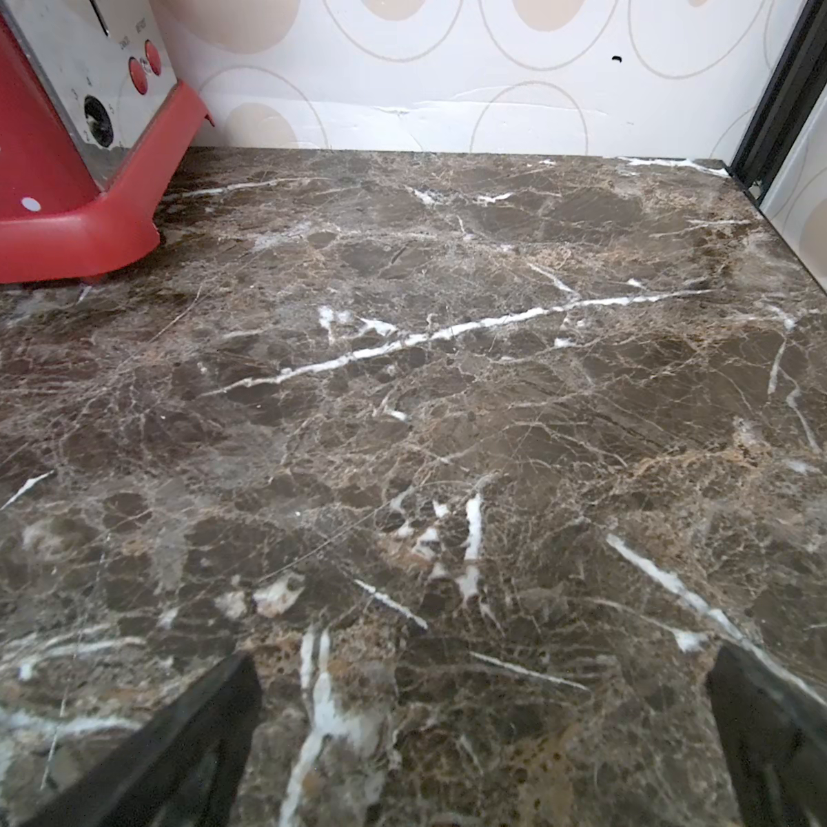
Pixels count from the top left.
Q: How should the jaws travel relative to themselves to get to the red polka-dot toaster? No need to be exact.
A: 19 cm to the left, 10 cm up and 15 cm forward, relative to the hand.
